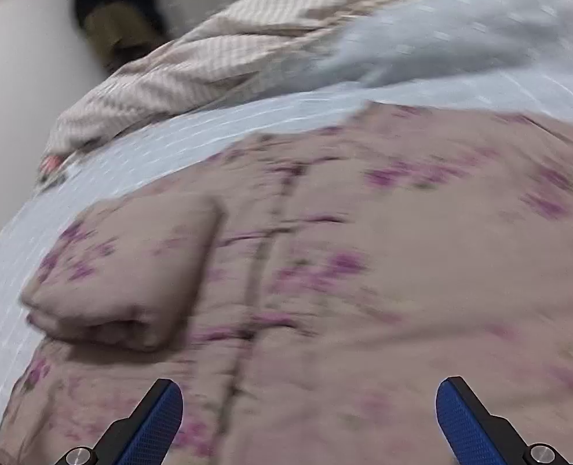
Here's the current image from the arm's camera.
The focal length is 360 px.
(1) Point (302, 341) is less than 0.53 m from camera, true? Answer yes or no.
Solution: Yes
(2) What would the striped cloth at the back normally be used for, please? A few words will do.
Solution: Covering a bed or keeping warm
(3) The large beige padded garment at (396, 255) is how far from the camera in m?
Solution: Around 0.238 m
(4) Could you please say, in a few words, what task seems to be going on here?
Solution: Folding or spreading out fabric
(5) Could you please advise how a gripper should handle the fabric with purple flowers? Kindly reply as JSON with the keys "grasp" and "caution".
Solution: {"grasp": "pinch an edge or a folded layer between the fingers", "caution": "move slowly so the cloth does not bunch up or snag"}
